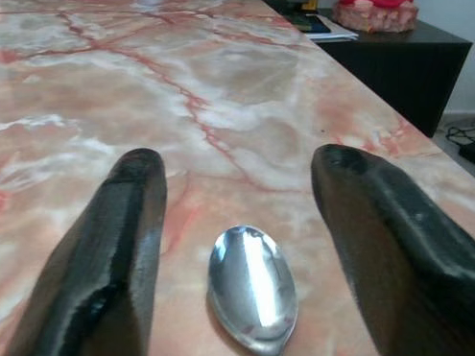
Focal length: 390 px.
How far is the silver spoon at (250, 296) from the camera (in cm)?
17.1
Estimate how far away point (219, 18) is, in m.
0.636
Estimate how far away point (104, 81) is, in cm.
39.2
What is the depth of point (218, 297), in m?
0.169
